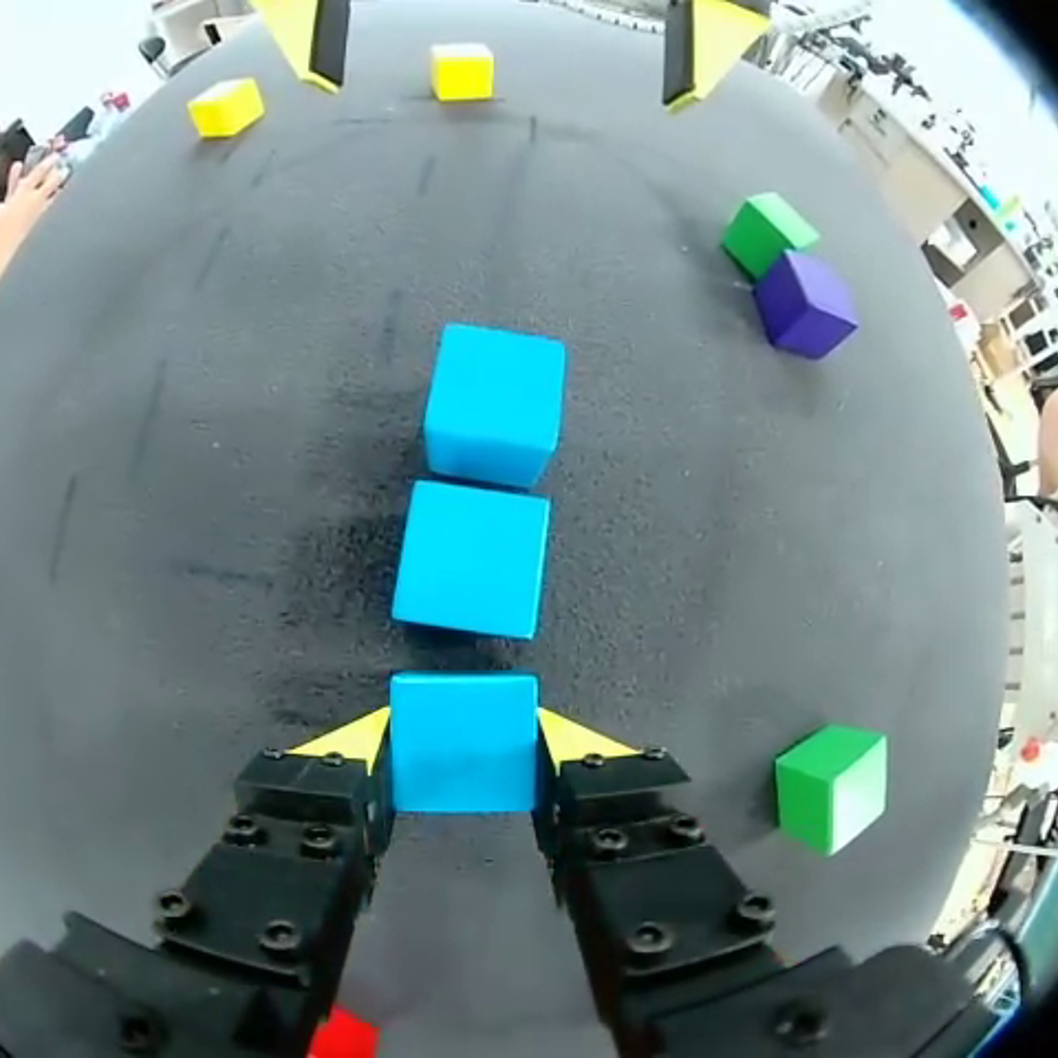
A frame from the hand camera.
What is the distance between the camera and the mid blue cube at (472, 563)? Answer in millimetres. The camera is 97 mm from the mid blue cube at (472, 563).
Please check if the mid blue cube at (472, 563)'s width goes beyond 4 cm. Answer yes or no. No
